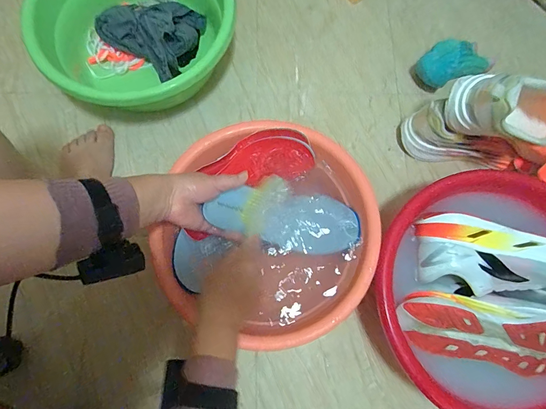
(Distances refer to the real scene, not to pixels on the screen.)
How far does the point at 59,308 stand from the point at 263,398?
37.9 centimetres

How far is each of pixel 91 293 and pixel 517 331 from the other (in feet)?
2.182

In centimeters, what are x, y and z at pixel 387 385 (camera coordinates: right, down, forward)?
(19.2, 30.4, 55.5)

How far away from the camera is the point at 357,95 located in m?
0.683

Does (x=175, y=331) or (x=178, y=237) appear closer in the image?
(x=178, y=237)

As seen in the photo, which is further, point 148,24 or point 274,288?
point 148,24

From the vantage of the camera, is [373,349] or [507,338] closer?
[507,338]

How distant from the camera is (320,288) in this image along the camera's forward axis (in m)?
0.515

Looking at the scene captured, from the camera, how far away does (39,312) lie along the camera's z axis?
0.552 meters

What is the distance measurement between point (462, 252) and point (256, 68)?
52.2 cm

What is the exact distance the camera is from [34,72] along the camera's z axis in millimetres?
694

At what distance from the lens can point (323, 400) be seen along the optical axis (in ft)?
1.830

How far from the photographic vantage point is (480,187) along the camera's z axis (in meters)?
0.525

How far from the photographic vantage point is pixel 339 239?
53.0cm

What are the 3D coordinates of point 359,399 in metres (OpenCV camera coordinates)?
(0.145, 0.326, 0.554)

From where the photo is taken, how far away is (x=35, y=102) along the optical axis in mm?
679

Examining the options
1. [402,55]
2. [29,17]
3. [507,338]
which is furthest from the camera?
[402,55]

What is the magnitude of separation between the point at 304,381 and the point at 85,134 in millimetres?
622

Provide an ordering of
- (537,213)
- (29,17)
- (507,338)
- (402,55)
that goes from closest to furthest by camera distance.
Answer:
(507,338), (537,213), (29,17), (402,55)

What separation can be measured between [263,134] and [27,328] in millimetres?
501

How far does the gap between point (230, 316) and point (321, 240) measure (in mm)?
183

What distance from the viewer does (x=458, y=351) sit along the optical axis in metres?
0.474

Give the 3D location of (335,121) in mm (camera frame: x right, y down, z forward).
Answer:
(126, -168, 675)
